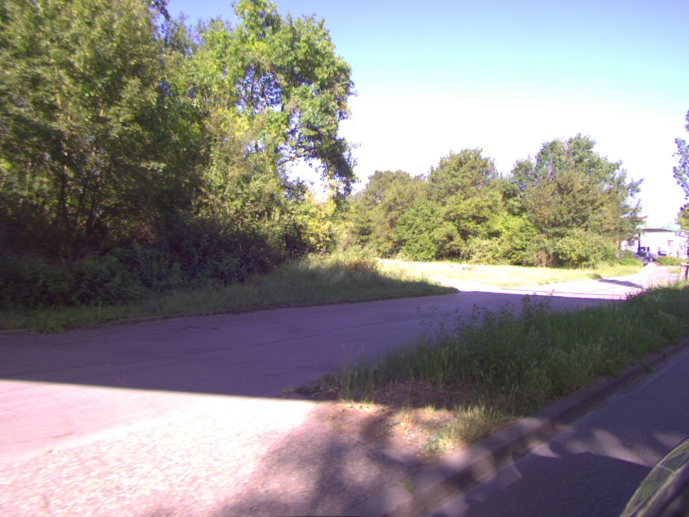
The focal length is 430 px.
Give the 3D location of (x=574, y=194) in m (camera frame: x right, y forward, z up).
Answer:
(17.58, 33.55, 4.71)

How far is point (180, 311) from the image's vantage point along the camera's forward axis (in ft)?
25.1

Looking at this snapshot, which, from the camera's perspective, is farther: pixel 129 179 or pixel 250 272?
pixel 250 272

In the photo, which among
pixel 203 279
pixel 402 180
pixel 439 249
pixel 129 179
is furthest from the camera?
pixel 402 180

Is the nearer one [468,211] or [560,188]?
[560,188]

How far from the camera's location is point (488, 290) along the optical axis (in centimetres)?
1458

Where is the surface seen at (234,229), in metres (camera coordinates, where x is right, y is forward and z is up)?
(-3.09, 11.86, 0.77)

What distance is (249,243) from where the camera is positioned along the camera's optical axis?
1200cm

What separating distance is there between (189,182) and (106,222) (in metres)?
2.90

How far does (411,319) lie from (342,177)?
10090mm

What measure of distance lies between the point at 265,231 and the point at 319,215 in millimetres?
3329

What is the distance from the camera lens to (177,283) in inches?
390

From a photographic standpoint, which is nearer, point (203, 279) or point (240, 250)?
point (203, 279)

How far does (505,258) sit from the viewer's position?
123 ft

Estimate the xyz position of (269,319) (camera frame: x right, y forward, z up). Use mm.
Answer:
(-1377, 7803, -1070)

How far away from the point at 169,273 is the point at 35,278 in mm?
3678

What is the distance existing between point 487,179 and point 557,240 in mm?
14760

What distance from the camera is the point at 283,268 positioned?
40.1ft

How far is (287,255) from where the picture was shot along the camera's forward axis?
13.6 metres

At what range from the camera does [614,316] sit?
7.96m

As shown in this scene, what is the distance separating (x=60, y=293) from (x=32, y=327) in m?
1.41

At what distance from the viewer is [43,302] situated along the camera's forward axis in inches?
291

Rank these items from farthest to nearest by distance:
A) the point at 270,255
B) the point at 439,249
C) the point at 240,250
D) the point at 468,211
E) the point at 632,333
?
the point at 439,249 → the point at 468,211 → the point at 270,255 → the point at 240,250 → the point at 632,333
